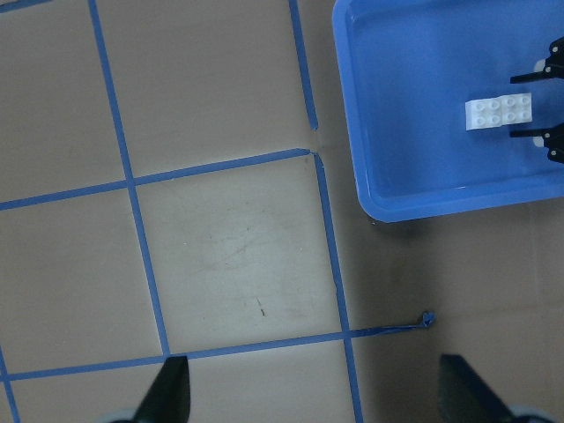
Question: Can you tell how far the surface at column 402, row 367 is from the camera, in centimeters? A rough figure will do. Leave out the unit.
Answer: 53

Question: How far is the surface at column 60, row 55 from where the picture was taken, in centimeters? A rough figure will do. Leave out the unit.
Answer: 51

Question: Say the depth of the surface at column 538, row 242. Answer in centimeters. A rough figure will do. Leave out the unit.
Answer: 49

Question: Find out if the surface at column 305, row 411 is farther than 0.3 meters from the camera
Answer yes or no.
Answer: yes

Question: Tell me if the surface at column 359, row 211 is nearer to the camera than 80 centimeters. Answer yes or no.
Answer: yes

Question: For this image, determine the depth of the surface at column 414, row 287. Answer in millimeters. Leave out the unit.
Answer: 511

